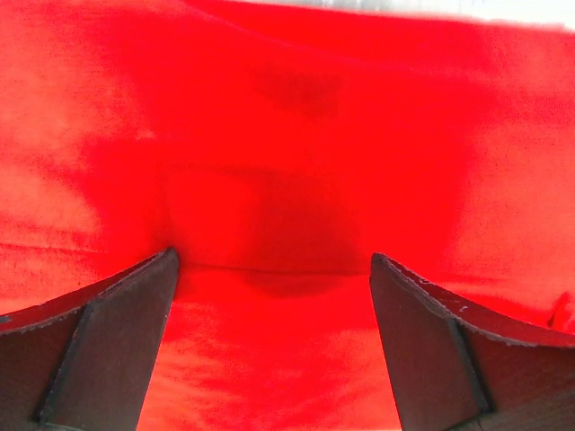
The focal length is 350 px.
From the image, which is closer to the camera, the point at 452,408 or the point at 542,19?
the point at 452,408

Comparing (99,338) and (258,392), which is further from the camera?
(258,392)

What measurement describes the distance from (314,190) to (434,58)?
0.066 m

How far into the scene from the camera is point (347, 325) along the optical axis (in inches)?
7.09

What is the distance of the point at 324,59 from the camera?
0.406ft

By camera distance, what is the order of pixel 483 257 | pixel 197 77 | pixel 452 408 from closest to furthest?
pixel 452 408 < pixel 197 77 < pixel 483 257

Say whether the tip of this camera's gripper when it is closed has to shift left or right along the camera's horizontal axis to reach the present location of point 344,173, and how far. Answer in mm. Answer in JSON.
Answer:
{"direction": "right", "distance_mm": 30}

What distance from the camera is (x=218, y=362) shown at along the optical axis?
7.11 inches

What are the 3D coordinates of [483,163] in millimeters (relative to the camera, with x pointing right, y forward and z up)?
(86, 151, 23)

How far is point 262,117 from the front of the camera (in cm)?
13.0

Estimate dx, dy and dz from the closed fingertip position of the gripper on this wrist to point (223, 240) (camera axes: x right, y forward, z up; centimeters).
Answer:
(-2.1, 0.1, 0.8)

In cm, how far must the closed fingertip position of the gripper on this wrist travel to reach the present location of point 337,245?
3.1

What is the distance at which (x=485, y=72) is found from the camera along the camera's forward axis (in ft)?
0.434

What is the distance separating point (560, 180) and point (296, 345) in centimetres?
14.8

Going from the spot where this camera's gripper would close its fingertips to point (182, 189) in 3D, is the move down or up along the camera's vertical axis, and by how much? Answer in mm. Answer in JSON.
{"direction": "up", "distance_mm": 29}

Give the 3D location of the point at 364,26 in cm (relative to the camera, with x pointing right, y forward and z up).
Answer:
(2.7, 12.0, 6.6)

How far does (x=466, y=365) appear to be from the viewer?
69 mm

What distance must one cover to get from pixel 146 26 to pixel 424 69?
0.321 ft

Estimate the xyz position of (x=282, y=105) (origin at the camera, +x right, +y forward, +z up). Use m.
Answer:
(-0.001, 0.129, 0.041)

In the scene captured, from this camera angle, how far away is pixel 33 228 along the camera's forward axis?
0.459 ft

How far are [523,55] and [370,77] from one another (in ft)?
0.195

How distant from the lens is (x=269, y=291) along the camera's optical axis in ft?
0.543

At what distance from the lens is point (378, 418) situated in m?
0.209

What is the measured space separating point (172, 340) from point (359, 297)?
3.69 inches

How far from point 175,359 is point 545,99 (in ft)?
0.664

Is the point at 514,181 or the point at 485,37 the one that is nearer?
the point at 485,37

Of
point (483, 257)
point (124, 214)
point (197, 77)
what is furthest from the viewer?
point (483, 257)
